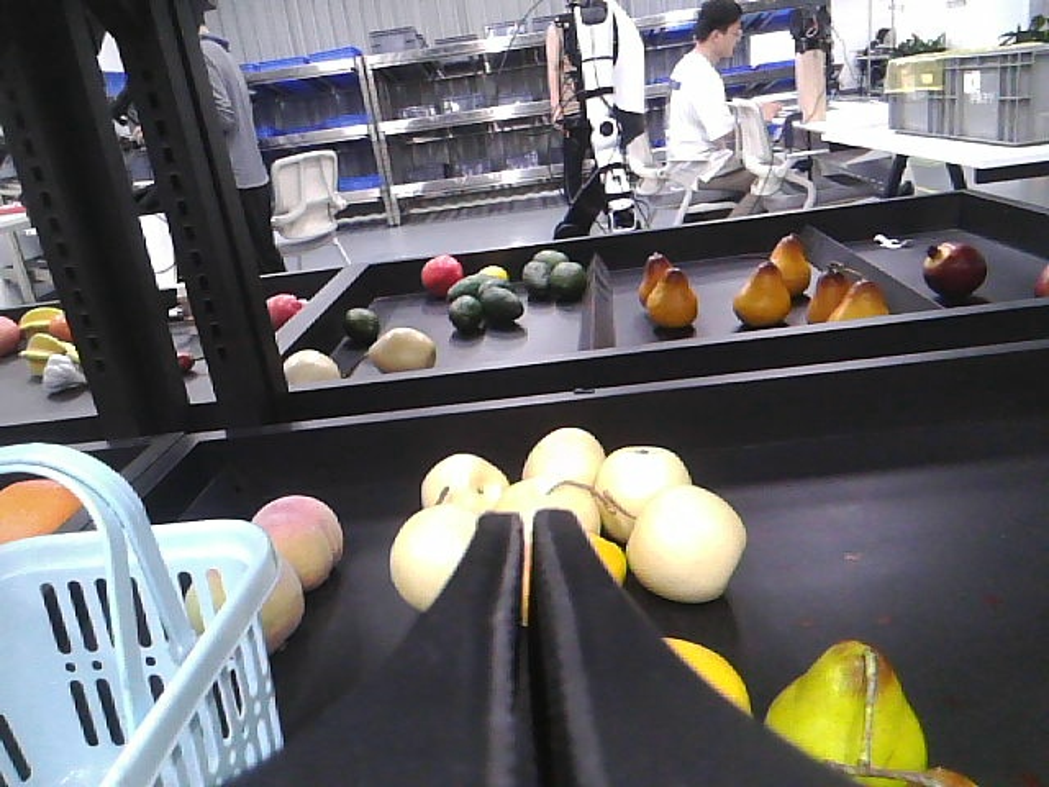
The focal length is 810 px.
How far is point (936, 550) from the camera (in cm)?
60.4
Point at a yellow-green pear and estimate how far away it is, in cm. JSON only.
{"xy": [846, 714], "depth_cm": 38.3}
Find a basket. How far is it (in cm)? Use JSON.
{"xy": [104, 704], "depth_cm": 49.0}
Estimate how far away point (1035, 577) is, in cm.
55.8
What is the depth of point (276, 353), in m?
0.900
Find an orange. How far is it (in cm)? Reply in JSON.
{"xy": [38, 507], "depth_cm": 70.9}
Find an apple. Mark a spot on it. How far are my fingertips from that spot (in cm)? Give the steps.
Where the fingertips would meet: at (522, 571), depth ≈ 12.0 cm
Apple: at (956, 266), depth ≈ 109.7 cm
Ahead = object depth - fingertip depth = 109.7 - 12.0 = 97.7 cm
Right of the fingertips ≈ 58.4 cm
Down from the fingertips ≈ -16.9 cm
Total distance = sqrt(ahead^2 + right^2 + down^2) = sqrt(97.7^2 + 58.4^2 + (-16.9)^2) = 115.1 cm
